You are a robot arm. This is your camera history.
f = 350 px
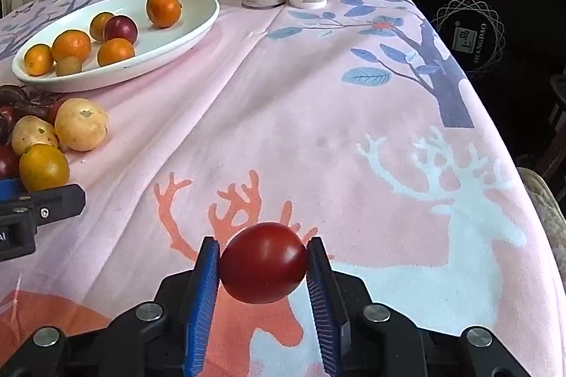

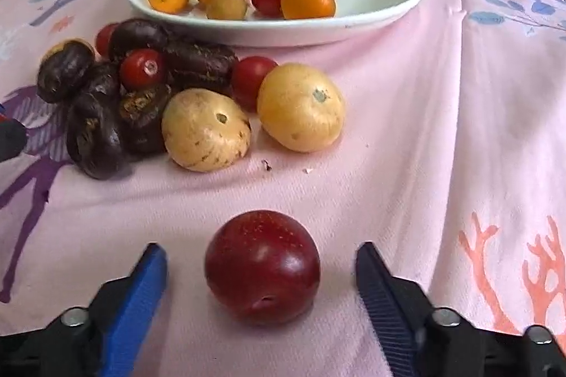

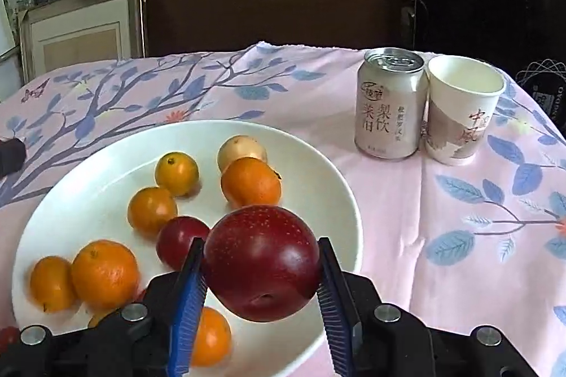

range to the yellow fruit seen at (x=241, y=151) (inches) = 10.8
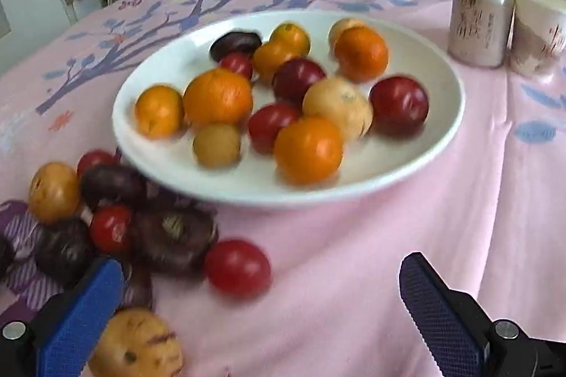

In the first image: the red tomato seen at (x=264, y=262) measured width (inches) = 1.2
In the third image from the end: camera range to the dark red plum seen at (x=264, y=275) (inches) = 3.9
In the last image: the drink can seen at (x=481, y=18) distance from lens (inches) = 10.1
